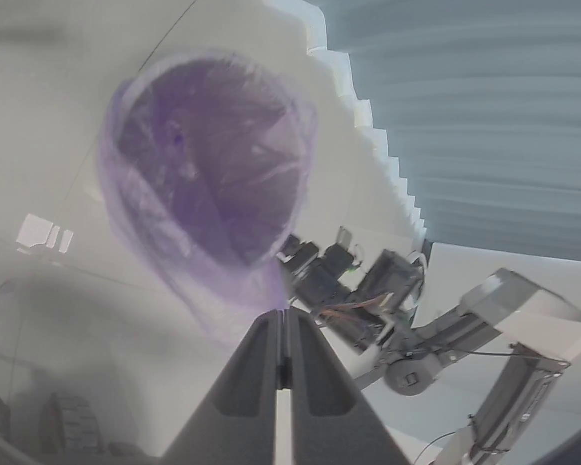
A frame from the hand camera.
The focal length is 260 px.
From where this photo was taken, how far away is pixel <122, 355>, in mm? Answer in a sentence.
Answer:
Looking through the camera, pixel <122, 355> is about 417 mm away.
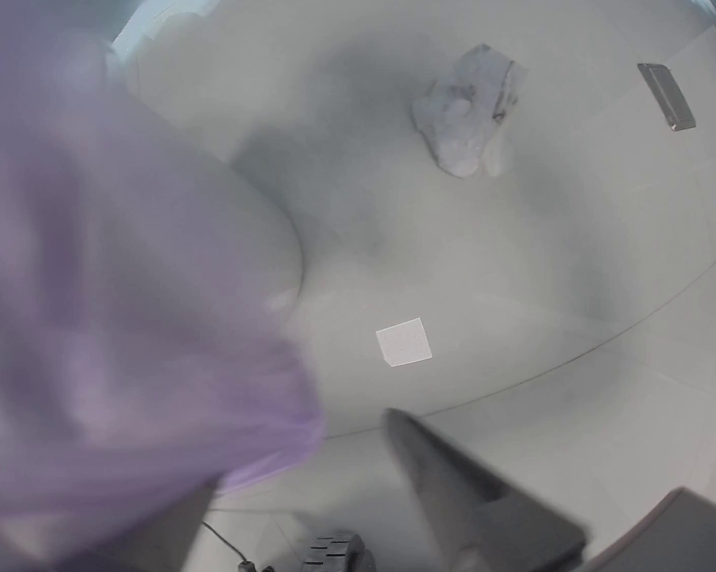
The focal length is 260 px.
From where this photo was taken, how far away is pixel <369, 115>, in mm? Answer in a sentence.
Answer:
Looking through the camera, pixel <369, 115> is about 262 mm away.
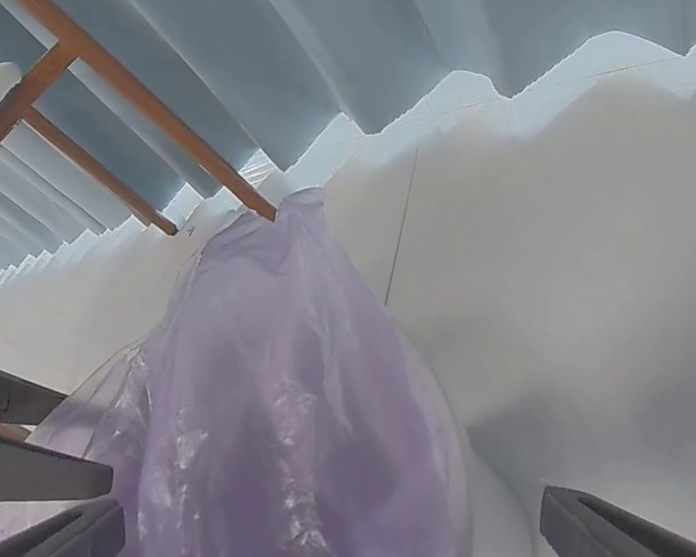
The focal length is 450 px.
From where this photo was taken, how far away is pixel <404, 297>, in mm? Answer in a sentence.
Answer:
Looking through the camera, pixel <404, 297> is about 476 mm away.
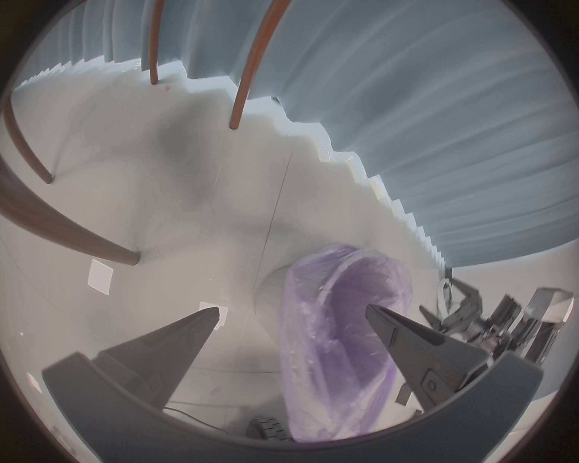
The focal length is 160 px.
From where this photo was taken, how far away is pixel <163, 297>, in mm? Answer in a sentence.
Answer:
Looking through the camera, pixel <163, 297> is about 249 mm away.
